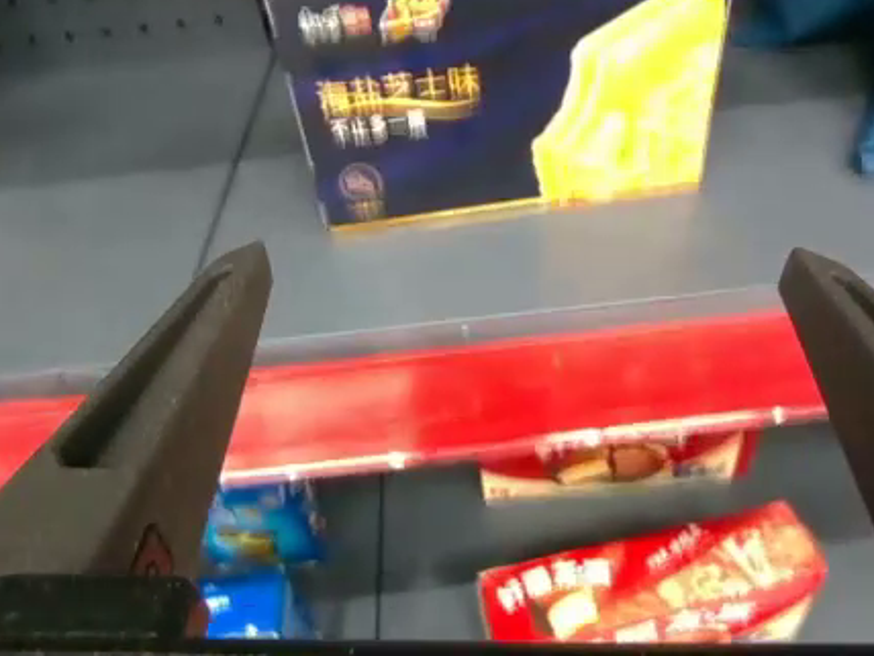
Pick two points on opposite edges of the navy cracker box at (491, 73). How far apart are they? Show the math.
Real size ~ 17.1 cm
Endpoints: (286, 73), (717, 73)
Size in the image = 717 - 286 = 431 px
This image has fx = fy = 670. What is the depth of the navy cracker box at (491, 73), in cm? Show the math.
Distance = focal length * real size / size in the image = 670 * 17.1 / 431 = 26.6 cm
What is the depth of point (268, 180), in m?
0.318
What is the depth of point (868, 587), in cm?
55.9
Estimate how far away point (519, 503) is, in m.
0.630
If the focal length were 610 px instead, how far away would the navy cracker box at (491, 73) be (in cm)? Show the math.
Distance = focal length * real size / size in the image = 610 * 17.1 / 431 = 24.2 cm
